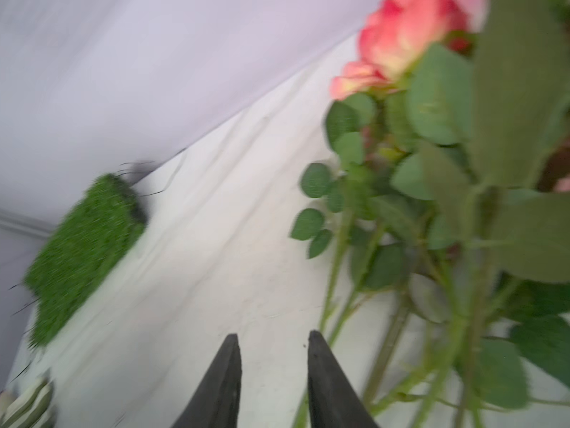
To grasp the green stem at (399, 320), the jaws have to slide right.
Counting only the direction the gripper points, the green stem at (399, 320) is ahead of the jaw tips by 7.0 centimeters.
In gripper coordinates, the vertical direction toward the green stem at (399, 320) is down.
